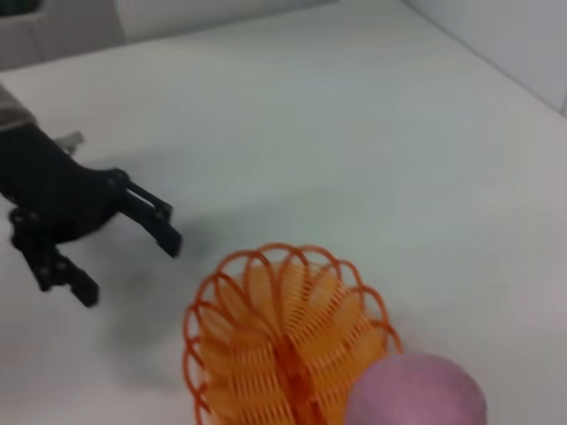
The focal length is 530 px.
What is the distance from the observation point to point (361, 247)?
0.43m

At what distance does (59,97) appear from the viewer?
65.8 cm

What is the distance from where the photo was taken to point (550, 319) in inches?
14.34

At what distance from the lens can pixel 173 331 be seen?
38.4 cm

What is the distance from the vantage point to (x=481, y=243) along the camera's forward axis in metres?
0.42

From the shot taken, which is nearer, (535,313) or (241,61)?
(535,313)

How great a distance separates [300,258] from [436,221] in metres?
0.14

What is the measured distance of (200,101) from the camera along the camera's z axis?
624mm

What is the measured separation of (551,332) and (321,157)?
25.7cm

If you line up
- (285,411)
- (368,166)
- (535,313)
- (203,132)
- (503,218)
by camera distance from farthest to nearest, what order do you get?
(203,132) → (368,166) → (503,218) → (535,313) → (285,411)

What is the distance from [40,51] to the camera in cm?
108.0

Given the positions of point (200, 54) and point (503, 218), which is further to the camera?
point (200, 54)

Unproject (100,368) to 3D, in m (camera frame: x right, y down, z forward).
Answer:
(-0.128, 0.105, 0.367)

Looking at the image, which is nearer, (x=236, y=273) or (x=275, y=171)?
(x=236, y=273)

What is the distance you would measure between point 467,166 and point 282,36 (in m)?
0.36

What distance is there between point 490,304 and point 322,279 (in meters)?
0.12

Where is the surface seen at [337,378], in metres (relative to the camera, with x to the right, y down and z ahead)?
(0.030, 0.102, 0.335)

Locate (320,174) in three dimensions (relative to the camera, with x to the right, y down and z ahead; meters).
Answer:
(0.029, -0.037, 0.504)

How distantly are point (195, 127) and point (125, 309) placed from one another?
0.25 metres

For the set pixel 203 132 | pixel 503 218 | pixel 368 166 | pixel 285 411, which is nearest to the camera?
pixel 285 411

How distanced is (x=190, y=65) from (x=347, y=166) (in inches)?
11.85

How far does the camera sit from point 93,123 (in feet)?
1.99

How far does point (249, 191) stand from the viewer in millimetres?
494
